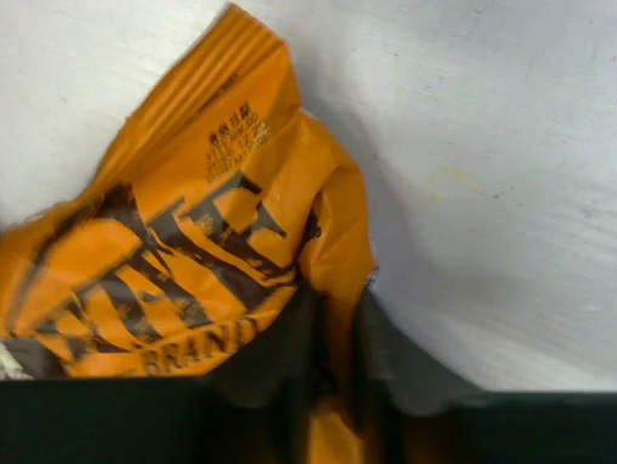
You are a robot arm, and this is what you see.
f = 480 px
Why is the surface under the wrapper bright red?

It isn't red; the surface is a pale whitish grey with some small marks on it.

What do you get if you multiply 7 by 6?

Forty-two

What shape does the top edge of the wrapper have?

It is a narrow, ridged strip that runs fairly straight and ends in a corner.

What's the camera depth reading for point column 251, row 6?

5.0 inches

Is it point column 372, row 244 or the spot at column 550, row 122 that's farther from the camera?

point column 372, row 244

camera to the orange chip bag at column 184, row 244 distance pls

5.3 inches

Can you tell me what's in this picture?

A crinkled plastic wrapper with dark printed lettering lies on a light, slightly scuffed surface, with dark blurry gripper parts along the bottom edge.

